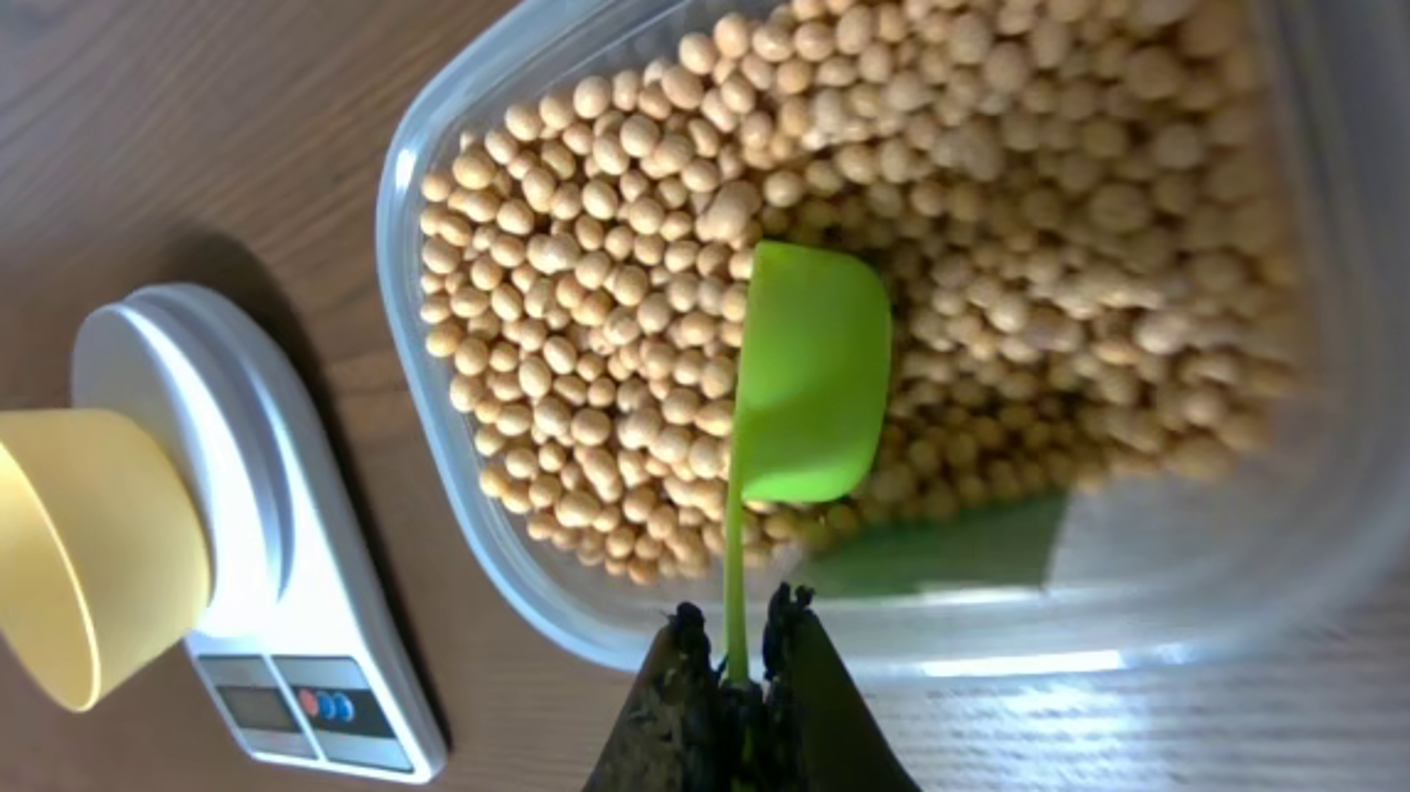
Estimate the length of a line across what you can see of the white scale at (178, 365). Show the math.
Actual span ≈ 21.6 cm
Opposite edges: (141, 290), (363, 775)
Span in pixels = √((363 - 141)² + (775 - 290)²) = 533 px
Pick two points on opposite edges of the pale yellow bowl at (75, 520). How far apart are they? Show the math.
Actual span ≈ 9.8 cm
Opposite edges: (19, 414), (144, 663)
Span in pixels = √((144 - 19)² + (663 - 414)²) = 279 px
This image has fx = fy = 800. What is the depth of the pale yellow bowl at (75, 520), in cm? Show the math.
Distance = focal length × actual span / span in pixels = 800 × 9.8 / 279 = 28.1 cm
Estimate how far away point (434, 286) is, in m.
0.160
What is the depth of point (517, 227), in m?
0.150
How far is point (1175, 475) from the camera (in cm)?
11.1
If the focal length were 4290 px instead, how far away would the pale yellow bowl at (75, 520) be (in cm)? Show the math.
Distance = focal length × actual span / span in pixels = 4290 × 9.8 / 279 = 150.7 cm
